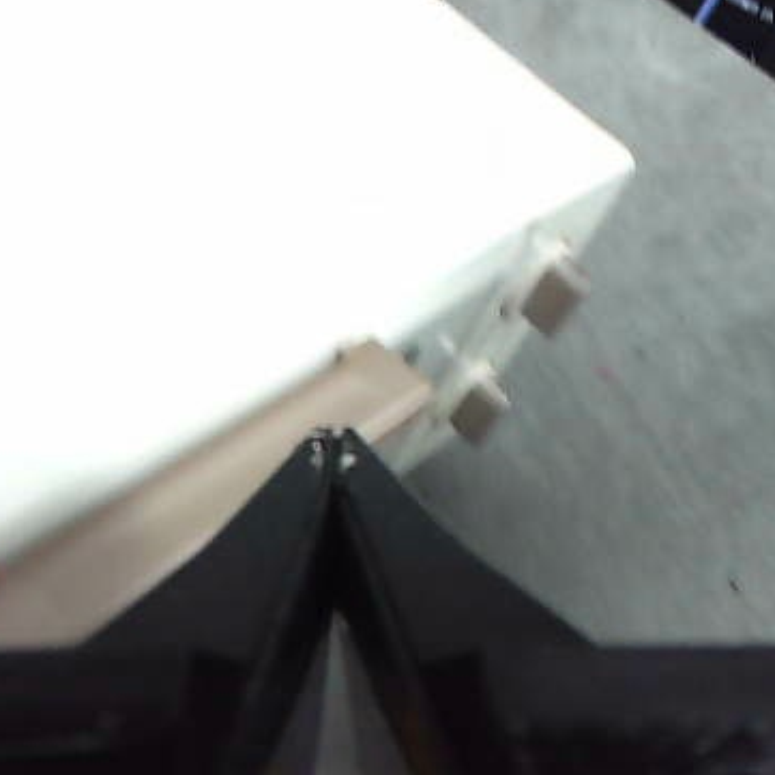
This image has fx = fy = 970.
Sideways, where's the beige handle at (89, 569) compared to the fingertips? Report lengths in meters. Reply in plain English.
The lateral offset of the beige handle at (89, 569) from the gripper fingertips is 0.053 m left.
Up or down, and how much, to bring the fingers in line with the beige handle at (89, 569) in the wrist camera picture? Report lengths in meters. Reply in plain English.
The up/down offset of the beige handle at (89, 569) from the tool axis, in the gripper's frame, is 0.063 m down.
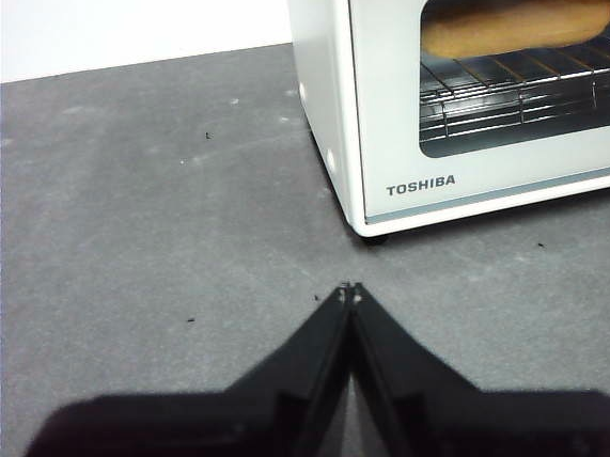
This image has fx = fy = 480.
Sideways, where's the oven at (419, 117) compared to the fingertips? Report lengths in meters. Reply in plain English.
The lateral offset of the oven at (419, 117) from the gripper fingertips is 0.036 m right.
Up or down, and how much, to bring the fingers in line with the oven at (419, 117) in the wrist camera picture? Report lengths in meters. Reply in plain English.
The up/down offset of the oven at (419, 117) from the tool axis, in the gripper's frame, is 0.023 m up.
